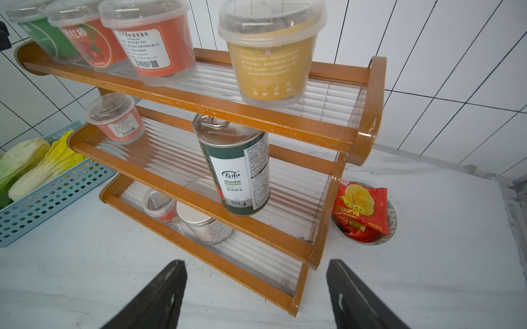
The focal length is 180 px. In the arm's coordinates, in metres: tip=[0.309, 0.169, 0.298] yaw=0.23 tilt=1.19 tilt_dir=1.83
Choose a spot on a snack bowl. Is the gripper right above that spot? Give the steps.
Snack bowl: at (391, 225)
Going straight down, the gripper lands at: (268, 318)
Offset right in the image ~ 0.225 m
Offset up in the image ~ 0.120 m
Image right, in the arm's axes = (cos(yaw), sin(yaw)) = (cos(0.23), sin(0.23)) = (0.974, 0.228)
Image up, in the arm's axes = (-sin(yaw), cos(yaw)) = (-0.228, 0.974)
Move = offset right * image right + offset up * image up = 0.225 * (0.974, 0.228) + 0.120 * (-0.228, 0.974) = (0.192, 0.168) m
Goal = tip + move = (0.309, 0.169) + (0.192, 0.168) = (0.501, 0.337) m
Distance to move = sqrt(0.192**2 + 0.168**2) = 0.255 m
Lined up (within 0.02 m)? 0.255 >= 0.02, so no
